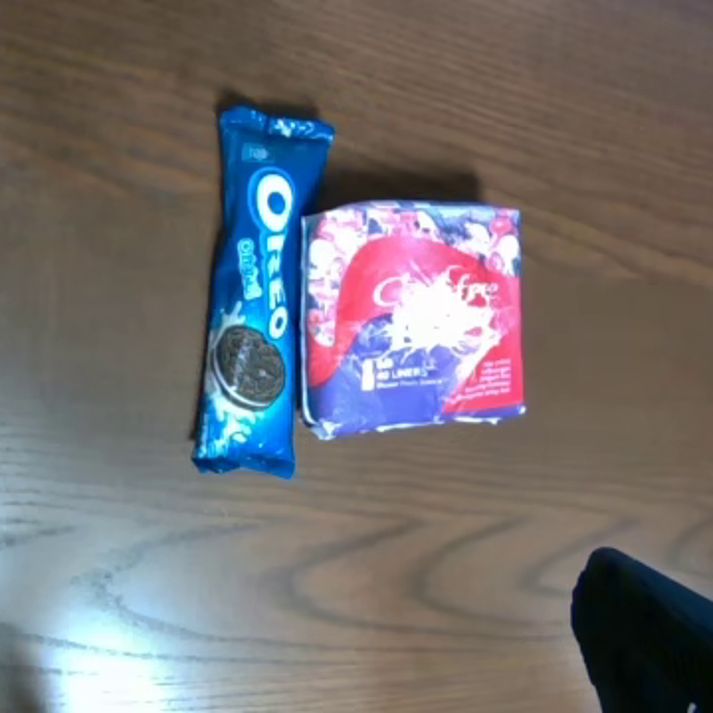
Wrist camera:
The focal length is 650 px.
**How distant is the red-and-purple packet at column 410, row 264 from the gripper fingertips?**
approx 267 mm

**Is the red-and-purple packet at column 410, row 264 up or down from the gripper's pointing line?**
down

